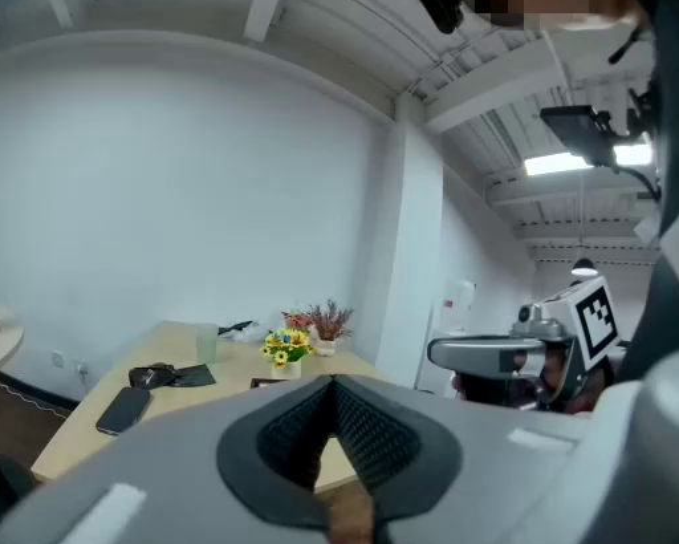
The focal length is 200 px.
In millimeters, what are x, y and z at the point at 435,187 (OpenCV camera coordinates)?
(865, -763, 1644)

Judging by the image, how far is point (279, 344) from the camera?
599 mm

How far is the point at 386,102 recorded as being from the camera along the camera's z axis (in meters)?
1.561

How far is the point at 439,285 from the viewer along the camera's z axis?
185.7 centimetres

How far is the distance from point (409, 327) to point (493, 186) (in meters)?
3.076

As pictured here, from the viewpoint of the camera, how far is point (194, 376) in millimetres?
489

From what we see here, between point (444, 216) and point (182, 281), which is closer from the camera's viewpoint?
point (182, 281)

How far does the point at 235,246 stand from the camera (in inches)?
42.11

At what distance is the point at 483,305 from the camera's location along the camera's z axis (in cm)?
278.8

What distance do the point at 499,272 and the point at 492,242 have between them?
0.612 m

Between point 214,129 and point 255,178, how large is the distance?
404mm

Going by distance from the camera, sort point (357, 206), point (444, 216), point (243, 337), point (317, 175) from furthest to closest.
point (444, 216)
point (357, 206)
point (317, 175)
point (243, 337)

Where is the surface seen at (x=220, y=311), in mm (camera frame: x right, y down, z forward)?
(-686, 223, 1036)

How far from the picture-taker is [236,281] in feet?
3.549

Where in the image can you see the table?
(82, 433)

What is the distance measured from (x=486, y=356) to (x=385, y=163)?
6.088 feet

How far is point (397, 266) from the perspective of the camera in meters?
1.406

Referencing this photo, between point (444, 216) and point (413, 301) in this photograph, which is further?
point (444, 216)
